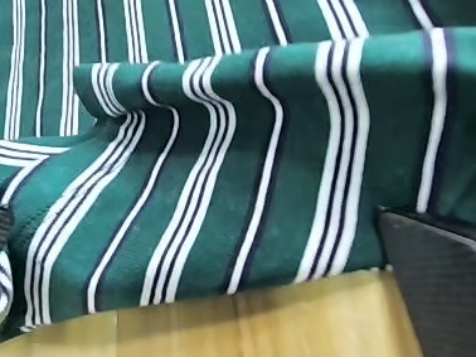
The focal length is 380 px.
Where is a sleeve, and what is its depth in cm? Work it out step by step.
Pixel: (227, 174)
Edge pixels: (215, 57), (261, 287)
Size in the image = sqrt((261 - 215)**2 + (287 - 57)**2) = 235 px
Real size ~ 5.9 cm
Depth = focal length * real size / size in the image = 380 * 5.9 / 235 = 9.5 cm
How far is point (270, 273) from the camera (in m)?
0.09
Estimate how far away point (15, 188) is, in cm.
11.0
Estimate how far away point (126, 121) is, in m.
0.11
